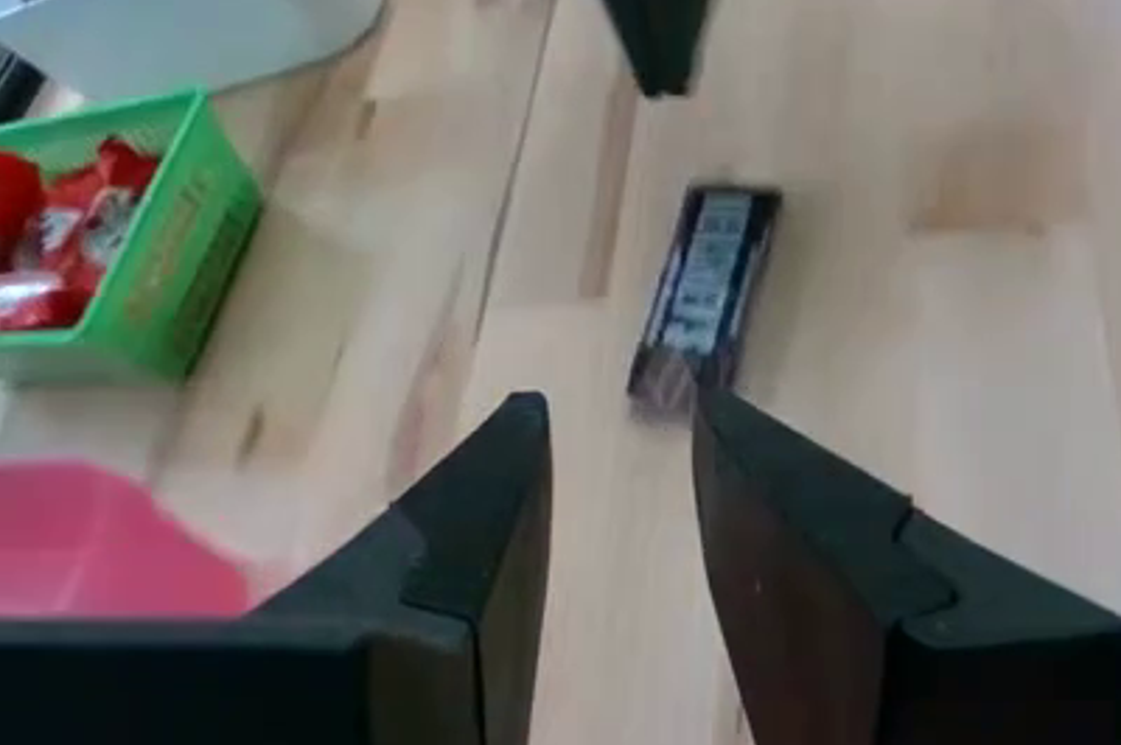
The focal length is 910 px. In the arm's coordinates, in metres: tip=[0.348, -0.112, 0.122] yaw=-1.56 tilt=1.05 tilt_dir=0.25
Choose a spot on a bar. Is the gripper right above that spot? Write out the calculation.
Bar: pixel (704, 292)
Where the gripper would land: (804, 670)
Error right in the picture ≈ -0.009 m
Error up in the picture ≈ 0.100 m
Picture right, in the arm's axes = (cos(yaw), sin(yaw)) = (cos(-1.56), sin(-1.56)) = (0.011, -1.000)
Picture up, in the arm's axes = (-sin(yaw), cos(yaw)) = (1.000, 0.011)
Move = error right * picture right + error up * picture up = -0.009 * (0.011, -1.000) + 0.100 * (1.000, 0.011) = (0.100, 0.010) m
Target = tip + move = (0.348, -0.112) + (0.100, 0.010) = (0.448, -0.102) m
Distance to move = sqrt(0.100^2 + 0.010^2) = 0.100 m
Lined up (within 0.02 m)? 0.100 >= 0.02, so no
